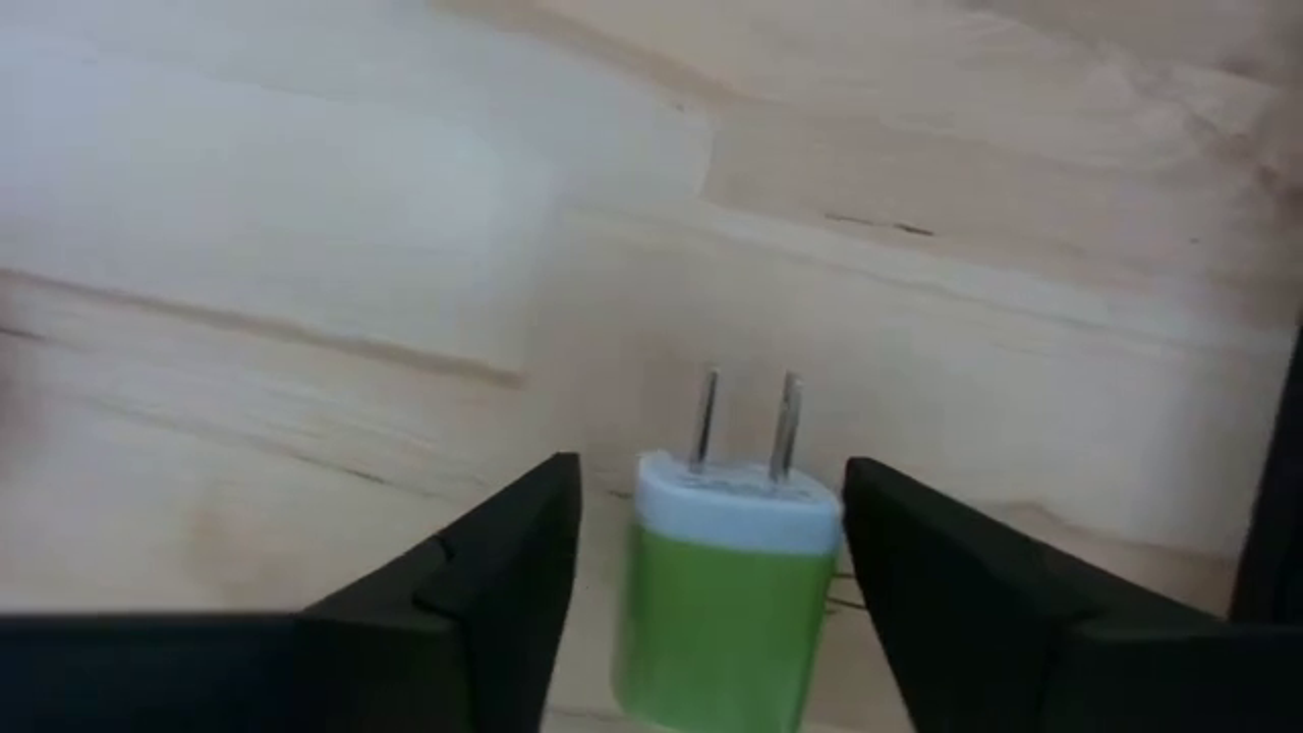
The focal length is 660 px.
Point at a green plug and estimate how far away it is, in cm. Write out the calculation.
Position in the image: (725, 599)
Opposite edges: (629, 541), (835, 565)
Span in the image = sqrt((835 - 629)^2 + (565 - 541)^2) = 207 px
Actual span: about 2.9 cm
Depth = focal length * actual span / span in the image = 660 * 2.9 / 207 = 9.2 cm
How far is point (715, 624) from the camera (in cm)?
8.7
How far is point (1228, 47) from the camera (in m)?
0.117
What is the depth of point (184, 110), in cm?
10.7
